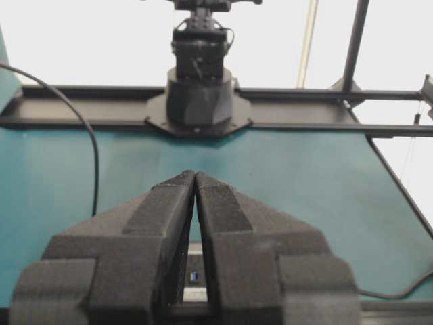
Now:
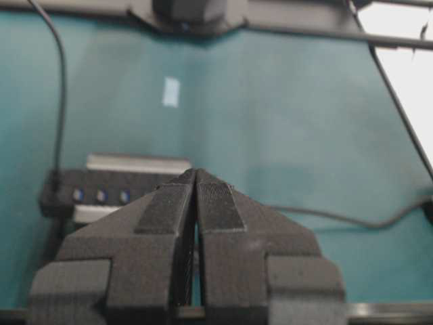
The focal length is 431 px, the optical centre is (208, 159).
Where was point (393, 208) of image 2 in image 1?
[406, 281]
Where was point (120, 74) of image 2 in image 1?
[141, 175]
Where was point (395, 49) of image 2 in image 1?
[392, 137]
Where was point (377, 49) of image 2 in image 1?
[374, 139]
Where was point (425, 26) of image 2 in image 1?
[418, 114]
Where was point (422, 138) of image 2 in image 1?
[427, 214]
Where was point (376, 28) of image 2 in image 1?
[371, 120]
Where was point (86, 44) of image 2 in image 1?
[109, 151]
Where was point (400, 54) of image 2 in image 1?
[397, 141]
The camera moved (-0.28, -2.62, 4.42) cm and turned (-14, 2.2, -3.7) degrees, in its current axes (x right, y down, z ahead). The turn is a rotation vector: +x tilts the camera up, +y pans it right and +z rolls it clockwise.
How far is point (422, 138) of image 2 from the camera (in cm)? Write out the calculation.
Same point in image 1: (427, 214)
Lens distortion: small
With the camera's turn undone = (427, 214) rotated by (14, -2.2, 3.7) degrees = (405, 121)
Parallax in x = 405 - 422 = -17 px
Pixels from centre = 405 - 208 = 197 px
Depth = (focal length * move right - pixels from centre * move ahead) / parallax = (431 * (-0.28) - 197 * 4.42) / (-17) = (-120.68 - 870.74) / (-17) = -991.42 / (-17) = 58.3 cm
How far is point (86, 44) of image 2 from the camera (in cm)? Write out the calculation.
Same point in image 1: (109, 151)
Lens distortion: small
With the camera's turn undone = (109, 151) rotated by (14, -2.2, 3.7) degrees = (92, 35)
Parallax in y = 35 - 44 = -9 px, too small to triangulate
Estimated depth ≈ 65.1 cm
